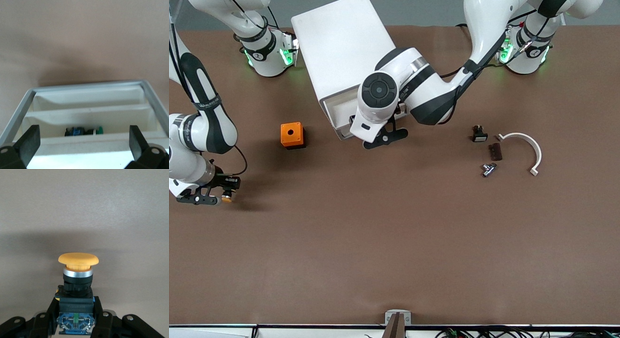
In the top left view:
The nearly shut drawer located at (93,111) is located 5.1 in from the end effector's fingertips.
